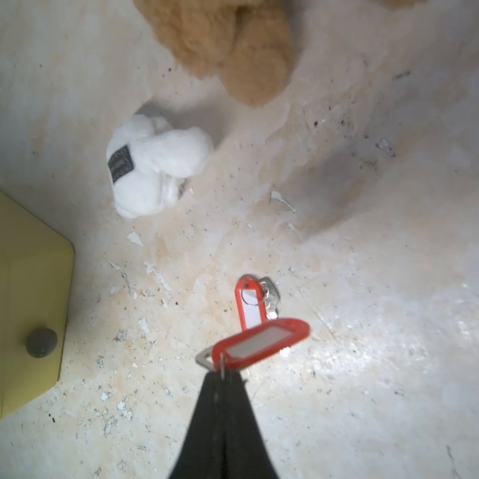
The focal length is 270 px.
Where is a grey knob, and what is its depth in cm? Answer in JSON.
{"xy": [42, 340], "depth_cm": 28.5}
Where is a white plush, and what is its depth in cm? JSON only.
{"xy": [169, 153], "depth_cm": 17.6}
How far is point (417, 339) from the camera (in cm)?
15.4
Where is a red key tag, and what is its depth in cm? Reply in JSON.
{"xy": [249, 296], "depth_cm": 19.9}
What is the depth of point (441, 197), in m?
0.140
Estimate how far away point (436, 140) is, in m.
0.138
